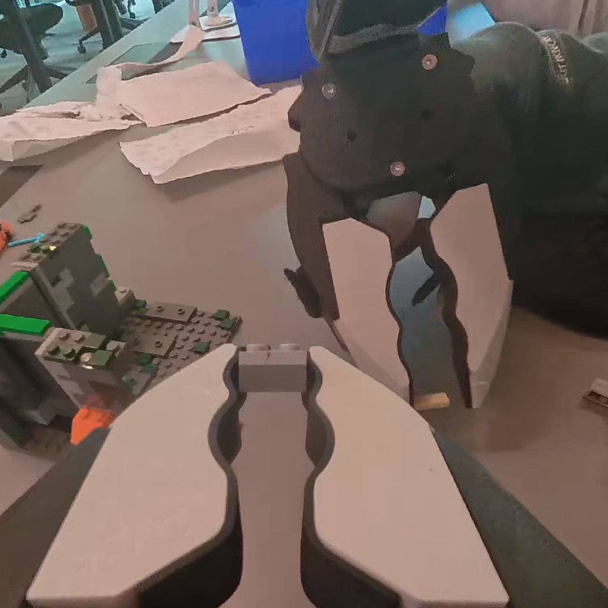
> For the point at (392, 346) and the small grey brick located at (273, 371), which is farther from the camera?
point at (392, 346)
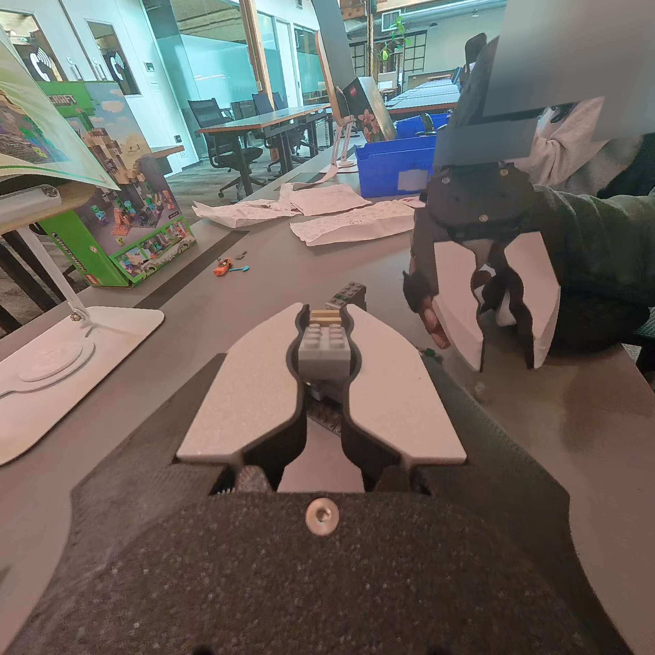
> For the point at (374, 430) and the desk located at (248, 301), which is farther from the camera?
desk located at (248, 301)
